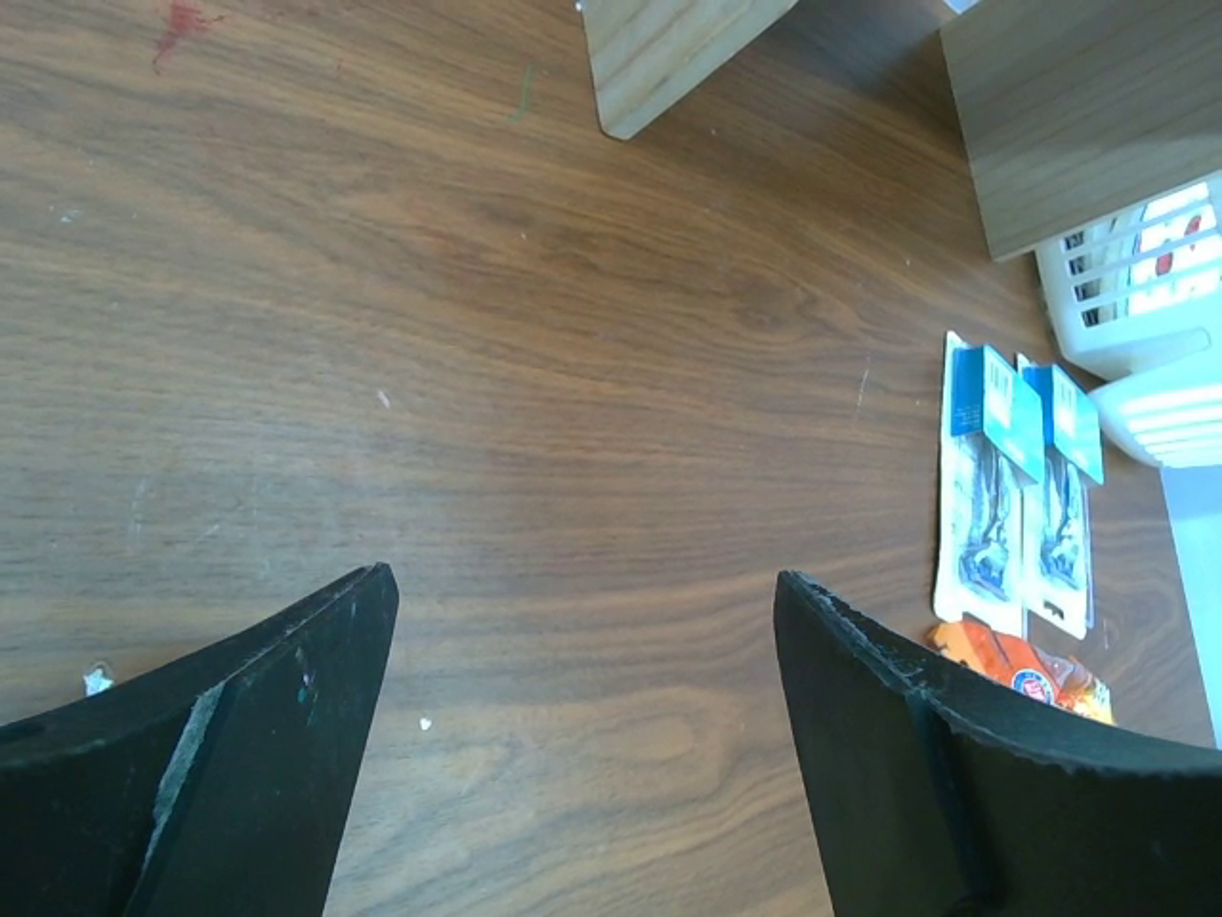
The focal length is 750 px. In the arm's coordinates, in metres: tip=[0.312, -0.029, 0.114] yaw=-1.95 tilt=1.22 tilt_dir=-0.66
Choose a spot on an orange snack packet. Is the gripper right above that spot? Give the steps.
Orange snack packet: at (1062, 682)
Where the gripper would land: (387, 619)
Offset right in the picture ≈ 0.383 m
Offset up in the picture ≈ -0.019 m
Picture right, in the arm's axes = (cos(yaw), sin(yaw)) = (cos(-1.95), sin(-1.95)) = (-0.370, -0.929)
Picture up, in the arm's axes = (-sin(yaw), cos(yaw)) = (0.929, -0.370)
Move = offset right × picture right + offset up × picture up = 0.383 × (-0.370, -0.929) + (-0.019) × (0.929, -0.370) = (-0.159, -0.349) m
Target = tip + move = (0.312, -0.029) + (-0.159, -0.349) = (0.153, -0.378) m
Distance to move = √((-0.159)² + (-0.349)²) = 0.384 m
Lined up (within 0.02 m)? 0.384 ≥ 0.02, so no
